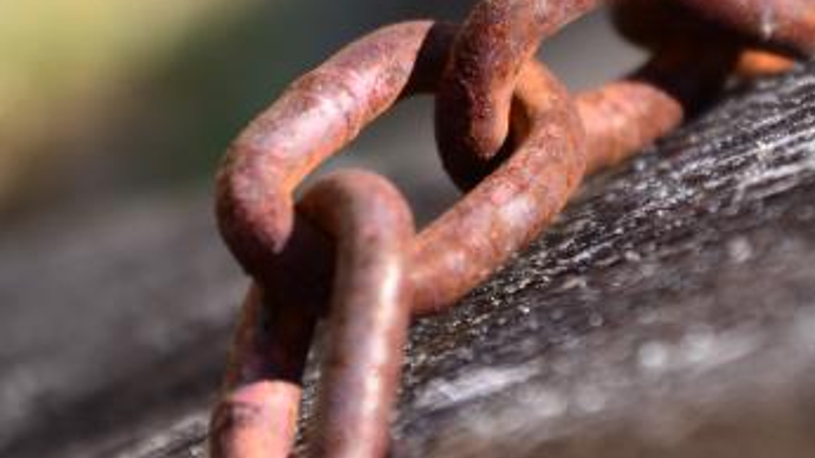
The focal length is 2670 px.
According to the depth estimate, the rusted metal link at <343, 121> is 269 millimeters from the camera.
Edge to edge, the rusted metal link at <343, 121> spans 27 millimeters.
